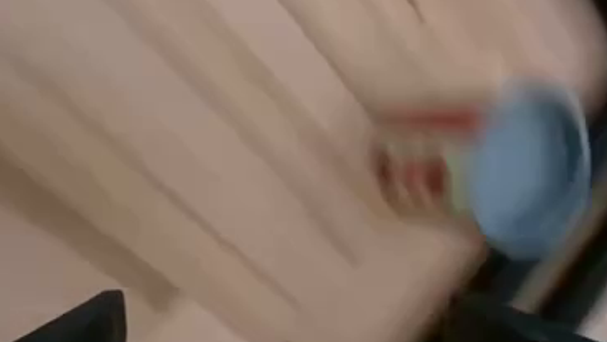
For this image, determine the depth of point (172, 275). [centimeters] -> 22
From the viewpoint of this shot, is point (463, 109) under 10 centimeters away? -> No.
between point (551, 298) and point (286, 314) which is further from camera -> point (551, 298)
